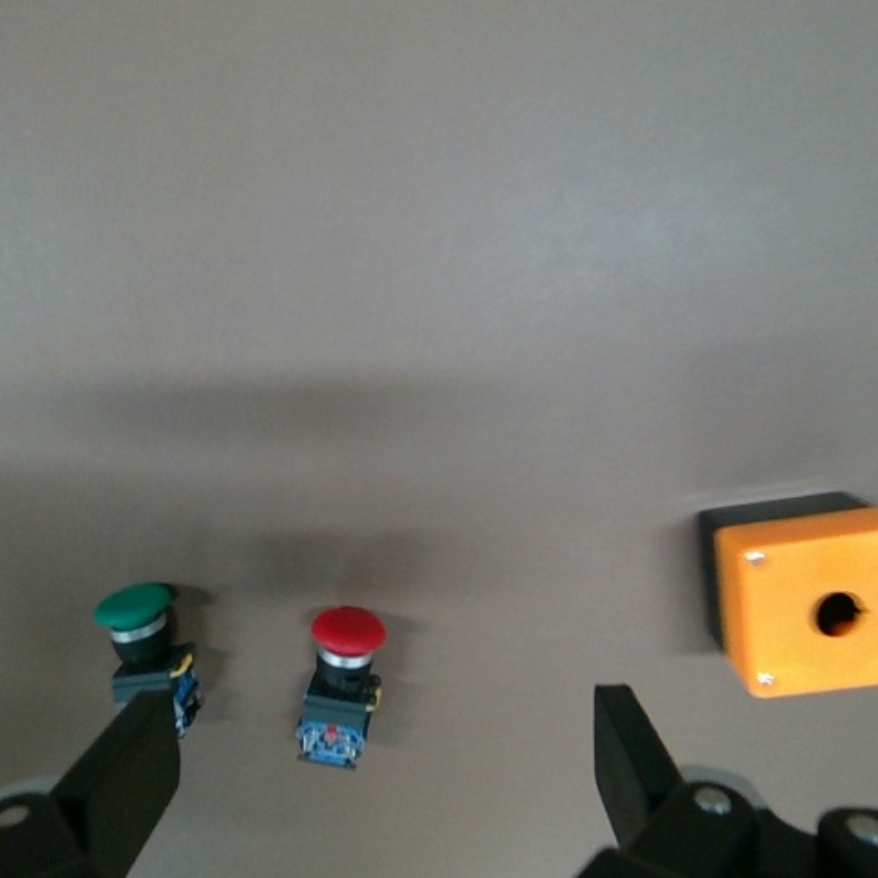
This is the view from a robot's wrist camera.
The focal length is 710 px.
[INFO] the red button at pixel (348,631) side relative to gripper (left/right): left
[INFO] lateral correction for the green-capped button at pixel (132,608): left
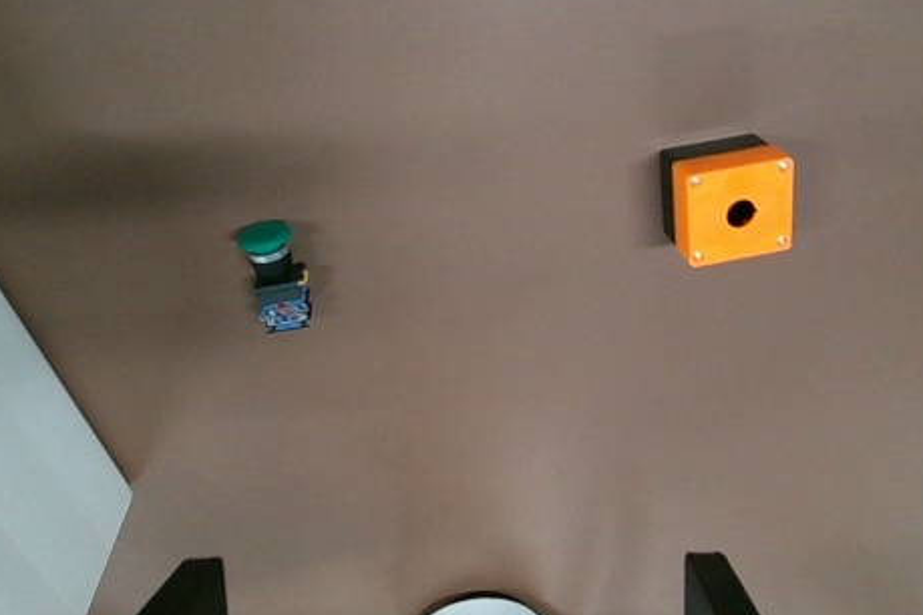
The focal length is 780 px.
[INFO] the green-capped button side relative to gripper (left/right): left
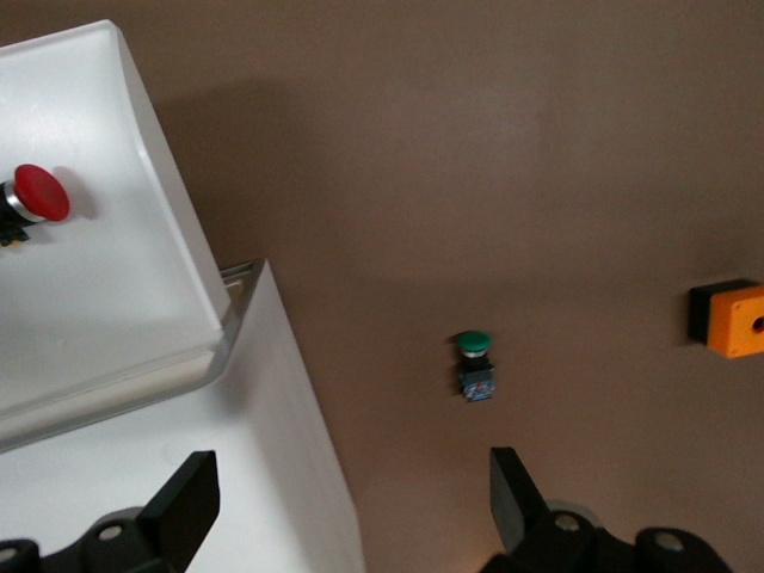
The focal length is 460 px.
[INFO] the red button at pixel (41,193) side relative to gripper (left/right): left
